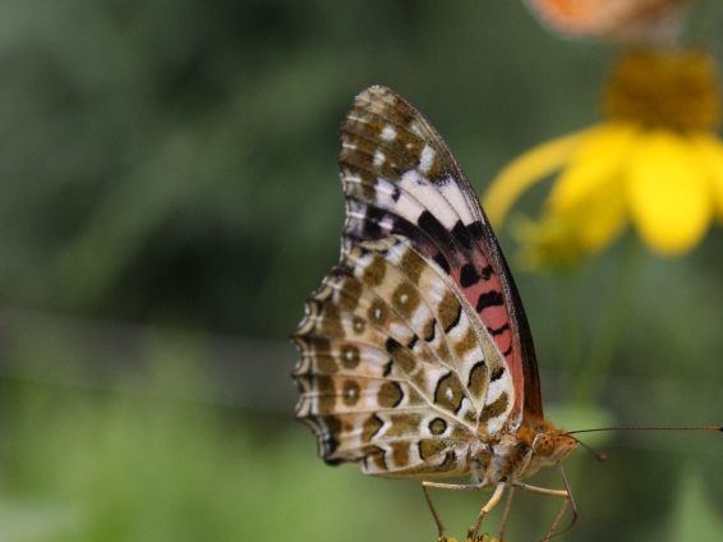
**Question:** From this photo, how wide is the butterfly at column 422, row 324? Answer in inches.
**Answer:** 0.8

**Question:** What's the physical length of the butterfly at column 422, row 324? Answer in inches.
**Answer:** 1.7

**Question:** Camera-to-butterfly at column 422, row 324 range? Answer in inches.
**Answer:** 7.5

